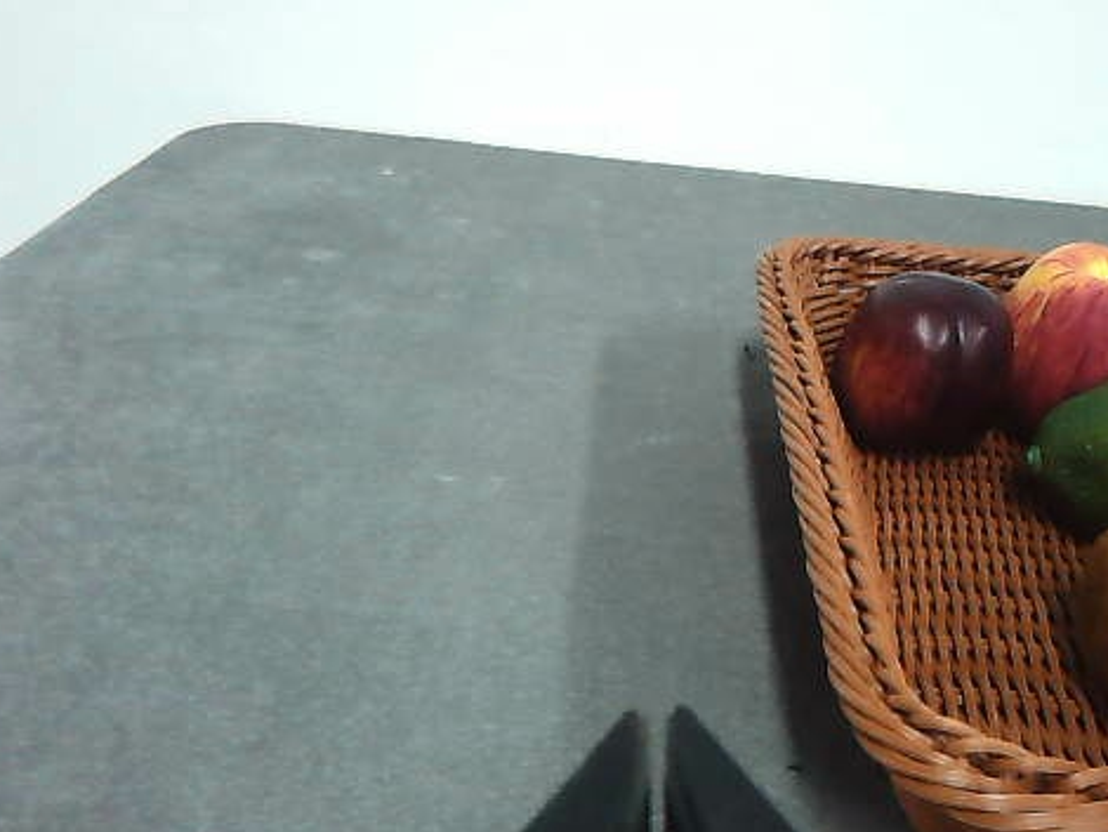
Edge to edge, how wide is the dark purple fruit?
~60 mm
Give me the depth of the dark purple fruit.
~366 mm
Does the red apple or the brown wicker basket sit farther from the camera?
the red apple
